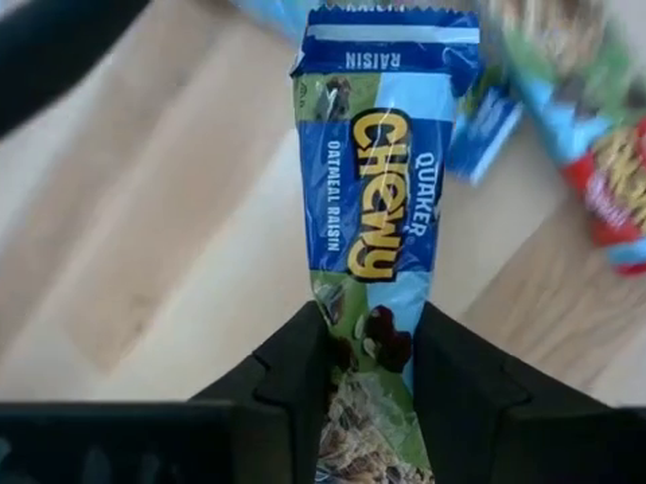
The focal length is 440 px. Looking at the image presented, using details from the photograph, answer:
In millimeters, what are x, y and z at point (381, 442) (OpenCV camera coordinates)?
(13, 44, 94)

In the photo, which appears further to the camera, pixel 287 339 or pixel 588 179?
pixel 588 179

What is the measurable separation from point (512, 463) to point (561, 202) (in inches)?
4.66

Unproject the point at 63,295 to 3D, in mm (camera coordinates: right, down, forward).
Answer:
(-111, 23, 188)

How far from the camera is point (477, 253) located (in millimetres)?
154

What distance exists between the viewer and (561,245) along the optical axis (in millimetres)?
149

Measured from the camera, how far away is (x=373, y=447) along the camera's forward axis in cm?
9.4

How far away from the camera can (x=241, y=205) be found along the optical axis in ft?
0.56

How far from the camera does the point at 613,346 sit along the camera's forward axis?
0.482 feet

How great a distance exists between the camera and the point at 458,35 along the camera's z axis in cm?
8.1

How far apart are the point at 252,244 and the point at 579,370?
0.13m

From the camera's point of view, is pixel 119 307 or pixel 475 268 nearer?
pixel 475 268

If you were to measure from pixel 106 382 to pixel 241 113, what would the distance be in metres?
0.13

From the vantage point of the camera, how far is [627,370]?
146mm

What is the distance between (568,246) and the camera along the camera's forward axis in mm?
148

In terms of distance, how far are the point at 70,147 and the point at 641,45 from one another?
21.6cm

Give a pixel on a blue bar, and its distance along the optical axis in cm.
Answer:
(370, 202), 8.6 cm
